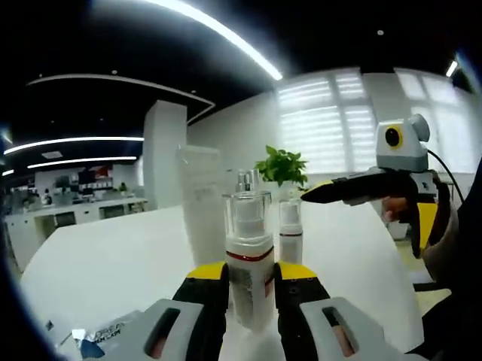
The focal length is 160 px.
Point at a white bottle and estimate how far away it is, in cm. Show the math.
Location: (290, 208)
Endpoints: (279, 231), (302, 231)
Size in the image = 302 − 279 = 23 px
True size ≈ 2.7 cm
Depth = focal length × true size ÷ size in the image = 160 × 2.7 ÷ 23 = 18.8 cm
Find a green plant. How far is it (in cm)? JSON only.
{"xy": [283, 165], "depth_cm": 95.6}
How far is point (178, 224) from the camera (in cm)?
55.4
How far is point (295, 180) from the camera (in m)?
1.005
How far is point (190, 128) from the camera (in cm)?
372.9
